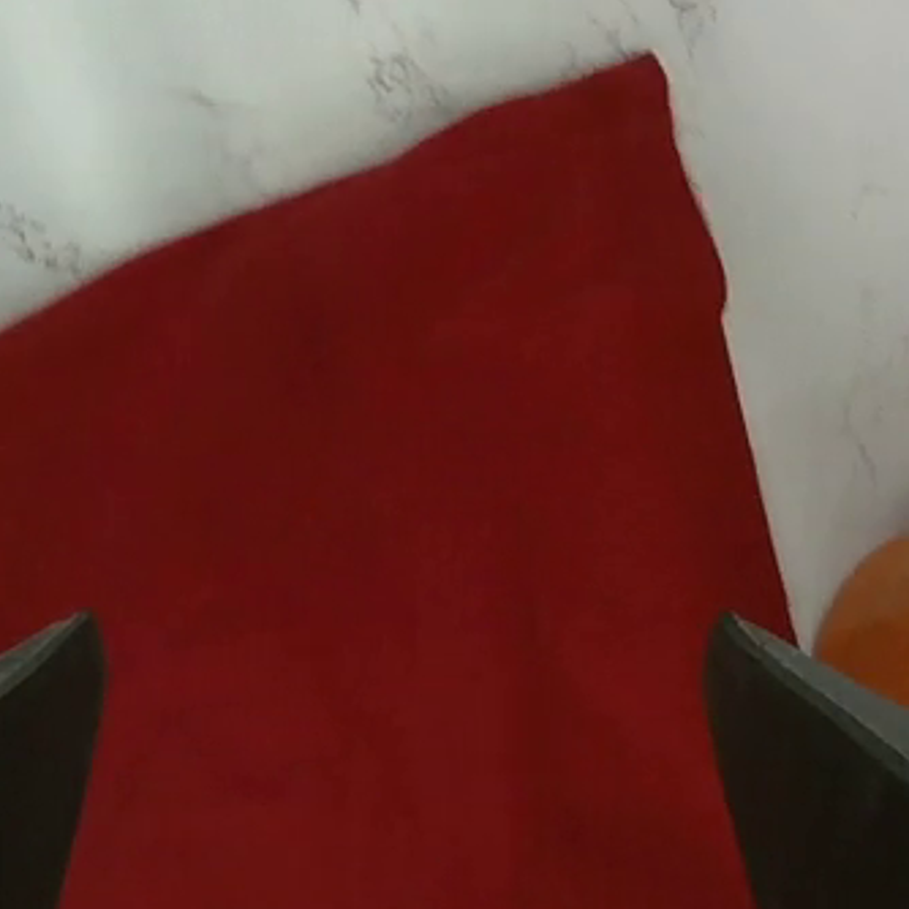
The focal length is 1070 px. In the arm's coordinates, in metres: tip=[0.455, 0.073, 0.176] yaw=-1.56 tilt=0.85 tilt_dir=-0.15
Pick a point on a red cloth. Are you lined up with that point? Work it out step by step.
Red cloth: at (363, 610)
Spot straight below the gripper: (308, 563)
Gap right in the picture ≈ 0.015 m
Gap up in the picture ≈ -0.014 m
Picture right, in the arm's axes = (cos(yaw), sin(yaw)) = (cos(-1.56), sin(-1.56)) = (0.011, -1.000)
Picture up, in the arm's axes = (-sin(yaw), cos(yaw)) = (1.000, 0.011)
Move = gap right × picture right + gap up × picture up = 0.015 × (0.011, -1.000) + (-0.014) × (1.000, 0.011) = (-0.014, -0.015) m
Target = tip + move = (0.455, 0.073) + (-0.014, -0.015) = (0.441, 0.058) m
Length of the move = √((-0.014)² + (-0.015)²) = 0.021 m
Lined up (within 0.02 m)? 0.021 ≥ 0.02, so no
